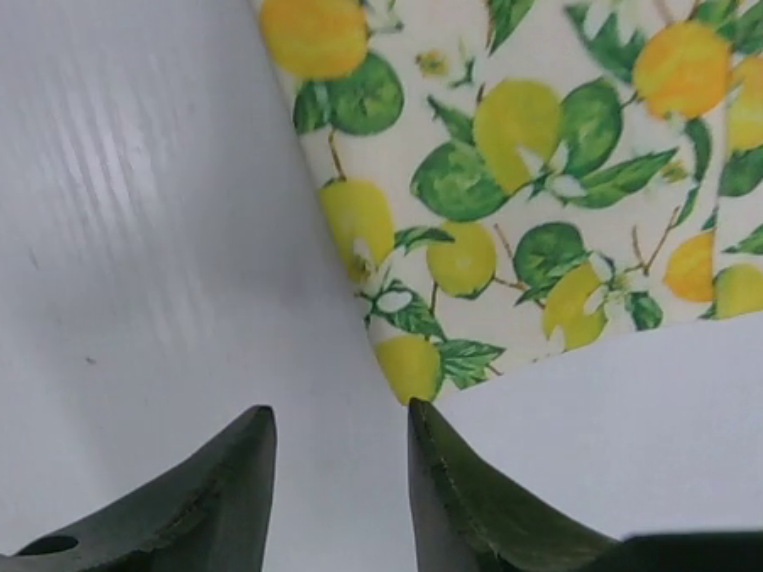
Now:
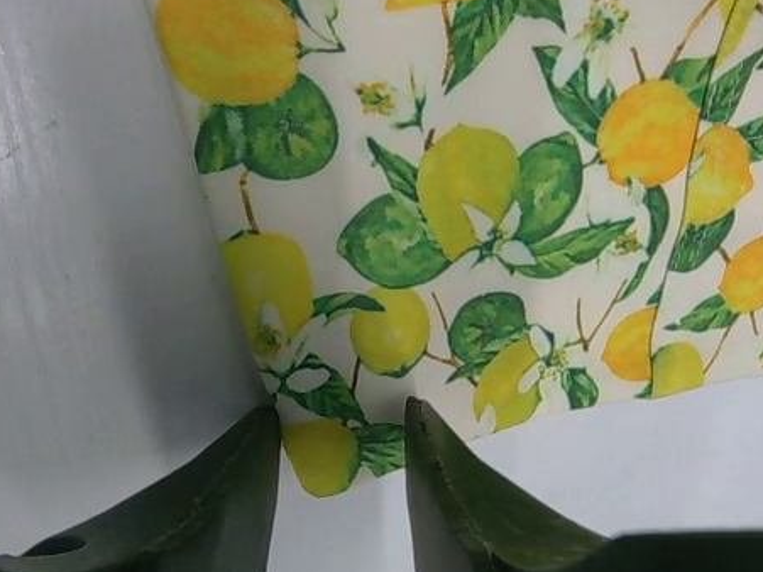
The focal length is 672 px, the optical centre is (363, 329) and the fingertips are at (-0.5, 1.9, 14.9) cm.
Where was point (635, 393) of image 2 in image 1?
[699, 314]
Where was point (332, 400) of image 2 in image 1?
[416, 318]
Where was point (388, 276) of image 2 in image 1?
[455, 211]
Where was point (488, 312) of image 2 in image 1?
[547, 240]
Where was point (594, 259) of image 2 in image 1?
[643, 189]
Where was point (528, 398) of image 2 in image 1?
[594, 320]
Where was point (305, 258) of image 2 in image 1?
[385, 199]
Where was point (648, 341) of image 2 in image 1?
[709, 264]
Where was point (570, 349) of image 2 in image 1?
[631, 274]
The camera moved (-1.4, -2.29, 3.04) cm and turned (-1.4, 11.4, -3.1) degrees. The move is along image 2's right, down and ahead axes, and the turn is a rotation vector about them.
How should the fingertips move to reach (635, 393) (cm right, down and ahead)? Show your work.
Same point in image 1: (699, 314)
Lens distortion: small
Corrected for the turn = (699, 314) rotated by (1.4, -11.4, 3.1) degrees = (546, 313)
Disparity in x = 546 - 635 = -89 px
Pixels from centre = 546 - 363 = 183 px
Depth = (focal length × move right - pixels from centre × move ahead) / disparity = (672 × (-1.4) - 183 × 3.04) / (-89) = (-940.8 - 556.32) / (-89) = -1497.12 / (-89) = 16.8 cm
Right of the camera = (x - centre x) × depth / focal length = (635 - 363) × 16.8 / 672 = 6.8 cm
Down from the camera = (y - centre y) × depth / focal length = (393 - 329) × 16.8 / 672 = 1.6 cm
Offset = (right, down, depth) - fingertips = (6.8, 1.6, 16.8) - (-0.5, 1.9, 14.9) = (7.3, -0.3, 1.9) cm
Between the fingers? no
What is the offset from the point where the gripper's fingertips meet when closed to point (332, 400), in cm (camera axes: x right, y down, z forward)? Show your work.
Same point in image 1: (416, 318)
Lens distortion: small
Corrected for the turn = (416, 318) rotated by (1.4, -11.4, 3.1) degrees = (283, 301)
Disparity in y = 301 - 400 = -99 px
Pixels from centre = 301 - 329 = -28 px
Depth = (focal length × move down - pixels from centre × move ahead) / disparity = (672 × (-2.29) - (-28) × 3.04) / (-99) = (-1538.88 - (-85.12)) / (-99) = -1453.76 / (-99) = 14.7 cm
Right of the camera = (x - centre x) × depth / focal length = (332 - 363) × 14.7 / 672 = -0.7 cm
Down from the camera = (y - centre y) × depth / focal length = (400 - 329) × 14.7 / 672 = 1.6 cm
Offset = (right, down, depth) - fingertips = (-0.7, 1.6, 14.7) - (-0.5, 1.9, 14.9) = (-0.2, -0.3, -0.2) cm
Between the fingers? yes
